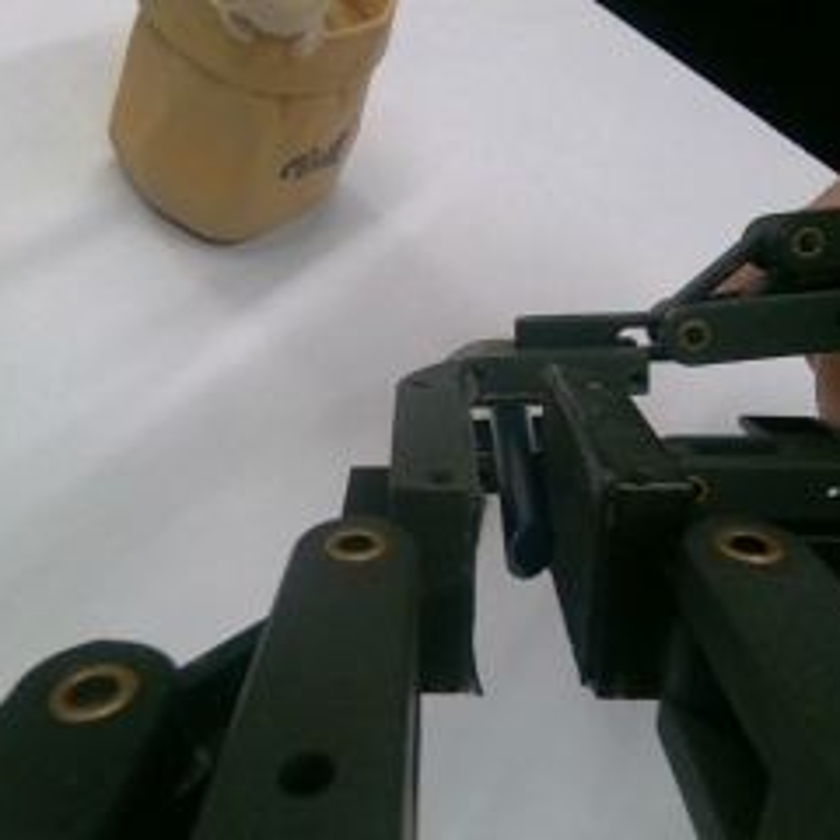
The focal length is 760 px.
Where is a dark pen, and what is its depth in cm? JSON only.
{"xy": [519, 502], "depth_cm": 9.8}
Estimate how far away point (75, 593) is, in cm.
18.5
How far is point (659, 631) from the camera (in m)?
0.080
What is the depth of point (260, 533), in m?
0.211
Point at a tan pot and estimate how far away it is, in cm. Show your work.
Location: (243, 113)
Endpoints: (110, 122), (358, 122)
Apparent span = 358 - 110 = 248 px
True span ≈ 7.9 cm
Depth = focal length · true span / apparent span = 760 · 7.9 / 248 = 24.2 cm
